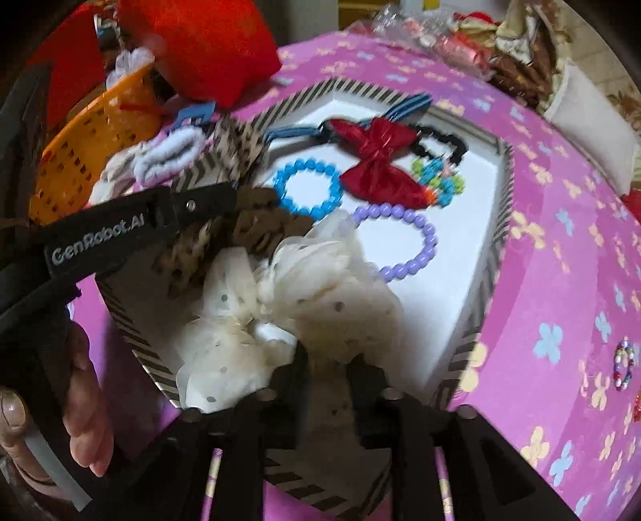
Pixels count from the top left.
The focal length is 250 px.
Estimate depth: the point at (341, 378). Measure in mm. I'd estimate 108 millimetres.
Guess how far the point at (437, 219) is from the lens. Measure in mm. 174 millimetres from the camera.
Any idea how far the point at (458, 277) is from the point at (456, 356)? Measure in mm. It's about 65 millimetres.
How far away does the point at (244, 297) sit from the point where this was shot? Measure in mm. 114 millimetres or so.
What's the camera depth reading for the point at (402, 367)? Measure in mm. Roughly 134 millimetres.
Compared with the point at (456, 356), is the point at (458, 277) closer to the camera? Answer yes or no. no
